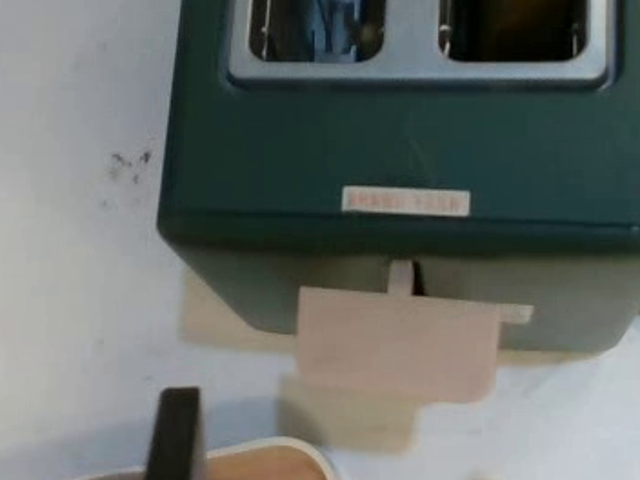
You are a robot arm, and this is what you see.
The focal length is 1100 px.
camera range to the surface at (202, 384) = 423 mm
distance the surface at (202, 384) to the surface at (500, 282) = 165 mm
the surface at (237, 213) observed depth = 273 mm
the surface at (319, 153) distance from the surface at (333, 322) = 49 mm
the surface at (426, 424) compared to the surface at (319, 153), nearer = the surface at (319, 153)
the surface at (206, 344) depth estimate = 427 mm
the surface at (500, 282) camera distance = 294 mm
